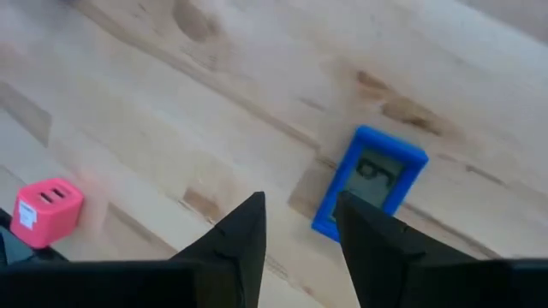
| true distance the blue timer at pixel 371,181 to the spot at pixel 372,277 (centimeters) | 8 |
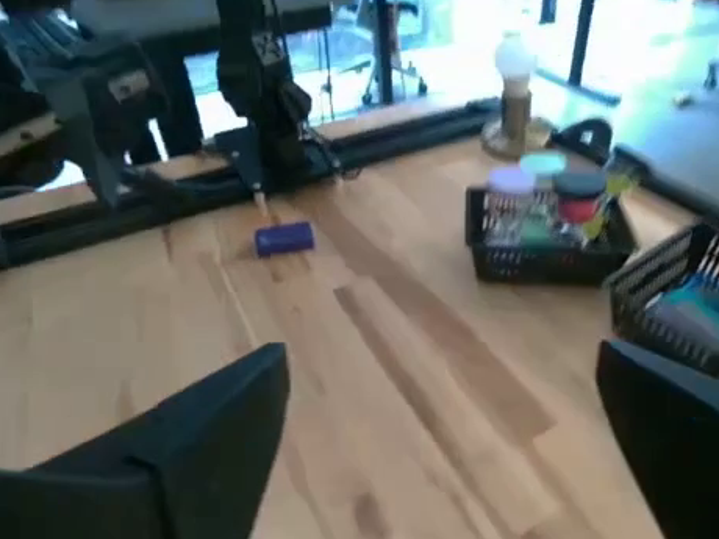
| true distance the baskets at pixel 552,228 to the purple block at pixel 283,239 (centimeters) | 28 |
